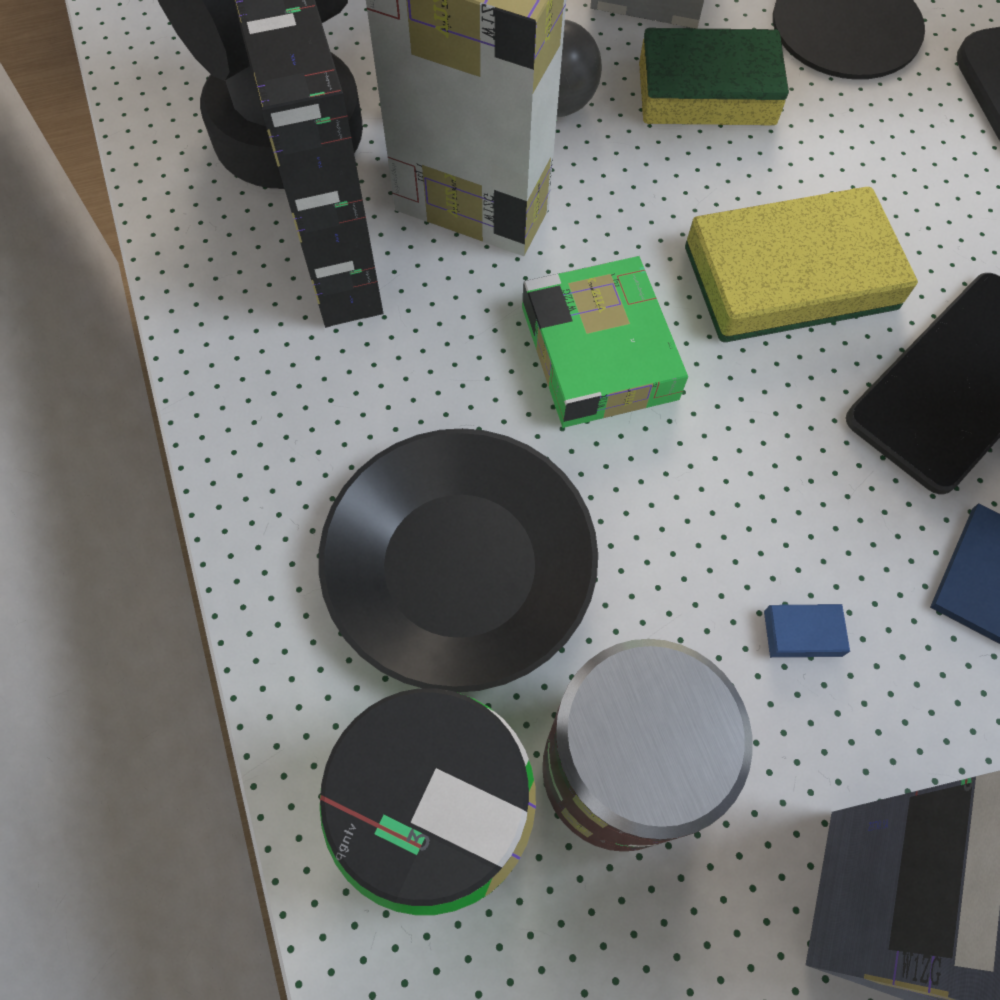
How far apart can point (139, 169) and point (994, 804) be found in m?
0.576

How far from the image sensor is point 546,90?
18.50 inches

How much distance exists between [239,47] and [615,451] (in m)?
0.292

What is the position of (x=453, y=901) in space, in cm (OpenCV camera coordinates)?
(-1.7, 14.4, 33.0)

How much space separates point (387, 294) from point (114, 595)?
1.406 feet

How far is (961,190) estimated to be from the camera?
1.928 ft

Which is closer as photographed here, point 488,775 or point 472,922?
point 488,775

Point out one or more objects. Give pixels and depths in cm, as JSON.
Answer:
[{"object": "can", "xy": [646, 746], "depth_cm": 34.1}, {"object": "plate", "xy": [458, 560], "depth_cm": 48.2}]

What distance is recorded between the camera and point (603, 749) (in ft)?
1.118

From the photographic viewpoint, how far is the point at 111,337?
43.90 inches

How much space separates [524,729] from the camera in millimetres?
452

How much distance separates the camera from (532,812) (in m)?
0.344

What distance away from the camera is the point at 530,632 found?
45.9 centimetres

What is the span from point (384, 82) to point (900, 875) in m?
0.438

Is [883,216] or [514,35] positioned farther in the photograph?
[883,216]

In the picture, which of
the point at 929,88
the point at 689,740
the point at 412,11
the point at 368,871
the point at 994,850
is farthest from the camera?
the point at 929,88

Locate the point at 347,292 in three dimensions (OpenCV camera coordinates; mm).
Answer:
(-86, -117, 518)

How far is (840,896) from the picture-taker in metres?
0.394
